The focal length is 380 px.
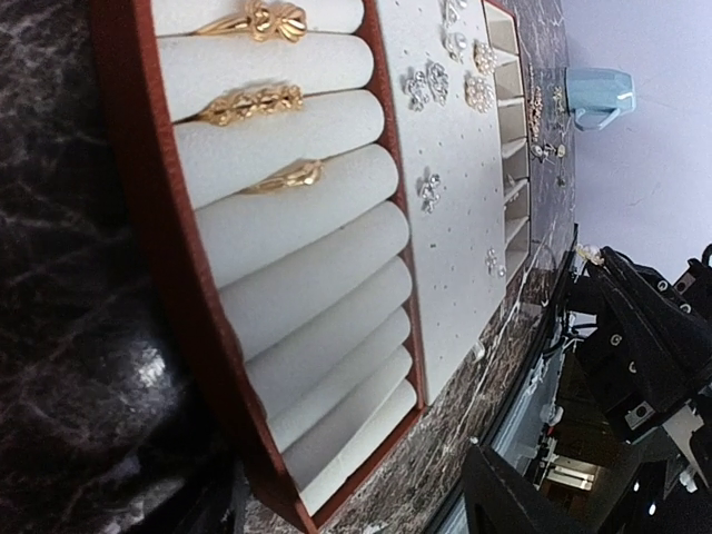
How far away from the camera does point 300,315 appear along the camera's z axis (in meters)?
0.08

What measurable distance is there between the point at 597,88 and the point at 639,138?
0.20 metres

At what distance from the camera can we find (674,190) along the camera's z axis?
530 mm

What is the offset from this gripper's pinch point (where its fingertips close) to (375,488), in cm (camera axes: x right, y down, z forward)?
(1.2, 5.3, 7.3)

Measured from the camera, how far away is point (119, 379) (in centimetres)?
6.9

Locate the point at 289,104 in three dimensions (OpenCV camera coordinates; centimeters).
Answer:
(-1.1, -3.1, 6.8)

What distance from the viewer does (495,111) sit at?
0.15m

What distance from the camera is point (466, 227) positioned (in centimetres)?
13.5

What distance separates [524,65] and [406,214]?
0.876 feet

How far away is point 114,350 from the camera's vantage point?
68mm

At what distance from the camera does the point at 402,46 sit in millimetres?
91

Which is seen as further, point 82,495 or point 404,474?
point 404,474

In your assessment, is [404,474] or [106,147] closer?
[106,147]

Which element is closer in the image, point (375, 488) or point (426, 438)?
point (375, 488)

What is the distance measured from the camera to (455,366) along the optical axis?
14.7 cm

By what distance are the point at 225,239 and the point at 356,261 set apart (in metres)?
0.03

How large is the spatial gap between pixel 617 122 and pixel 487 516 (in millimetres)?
756

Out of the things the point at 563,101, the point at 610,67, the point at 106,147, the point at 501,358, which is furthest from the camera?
the point at 610,67

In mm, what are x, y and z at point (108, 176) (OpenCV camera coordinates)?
(-46, -18, 62)

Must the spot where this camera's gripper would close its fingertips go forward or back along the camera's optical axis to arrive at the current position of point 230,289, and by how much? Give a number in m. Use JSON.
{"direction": "back", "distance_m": 0.027}

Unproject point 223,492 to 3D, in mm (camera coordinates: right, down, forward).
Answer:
(-27, 49, 71)

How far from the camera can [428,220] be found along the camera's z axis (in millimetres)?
112

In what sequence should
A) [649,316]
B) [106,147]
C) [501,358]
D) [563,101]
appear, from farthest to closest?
[563,101] → [501,358] → [649,316] → [106,147]

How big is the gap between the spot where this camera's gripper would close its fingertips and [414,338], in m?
0.04

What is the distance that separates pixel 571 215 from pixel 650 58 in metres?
0.35

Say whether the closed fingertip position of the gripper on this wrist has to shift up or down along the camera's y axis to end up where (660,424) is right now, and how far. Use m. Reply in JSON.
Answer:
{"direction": "down", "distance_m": 0.028}

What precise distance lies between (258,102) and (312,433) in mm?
74
